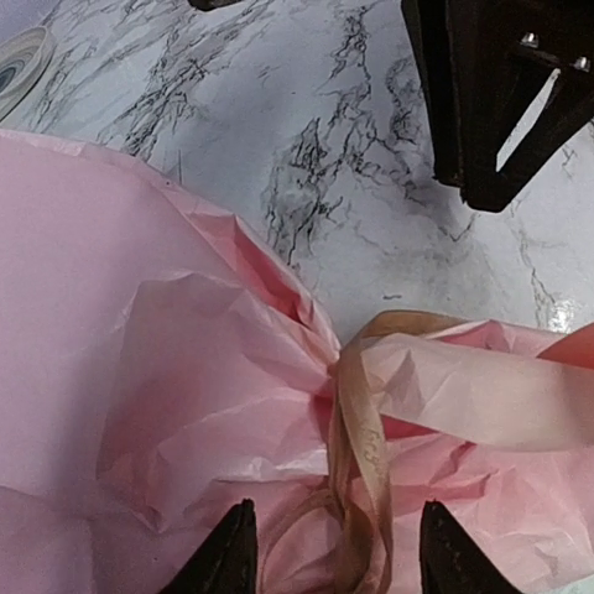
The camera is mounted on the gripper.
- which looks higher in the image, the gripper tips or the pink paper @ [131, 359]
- the pink paper @ [131, 359]
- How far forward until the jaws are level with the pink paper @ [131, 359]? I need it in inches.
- 1.3in
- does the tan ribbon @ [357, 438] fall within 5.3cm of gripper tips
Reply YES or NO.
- YES
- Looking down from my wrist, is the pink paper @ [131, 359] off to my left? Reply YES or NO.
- YES
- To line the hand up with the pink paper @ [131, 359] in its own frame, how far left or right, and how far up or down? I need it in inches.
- left by 2.4in, then up by 1.0in
